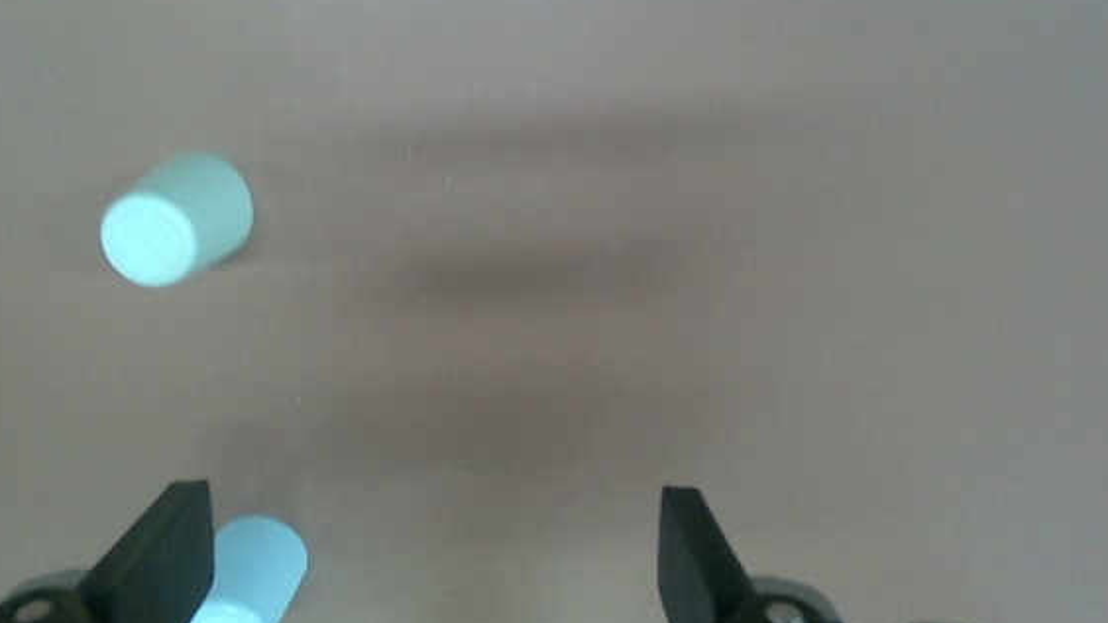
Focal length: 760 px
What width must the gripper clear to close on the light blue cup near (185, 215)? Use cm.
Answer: 10.0 centimetres or so.
